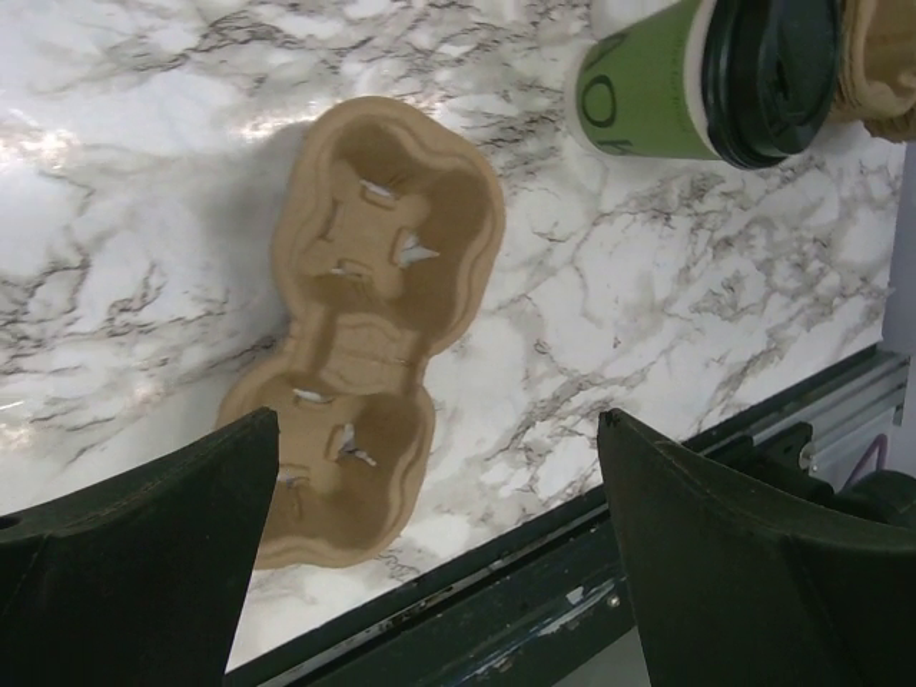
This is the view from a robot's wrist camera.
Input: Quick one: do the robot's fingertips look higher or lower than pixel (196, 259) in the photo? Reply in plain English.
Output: In the photo, the robot's fingertips appear lower than pixel (196, 259).
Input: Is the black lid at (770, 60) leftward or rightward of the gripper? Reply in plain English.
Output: Measured against the claw, the black lid at (770, 60) lies right.
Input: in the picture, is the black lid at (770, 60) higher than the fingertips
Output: Yes.
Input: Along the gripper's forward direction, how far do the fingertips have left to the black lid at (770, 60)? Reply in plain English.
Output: Ignoring sideways offset, the black lid at (770, 60) is ahead of the fingertips along the tool axis by 15.8 cm.
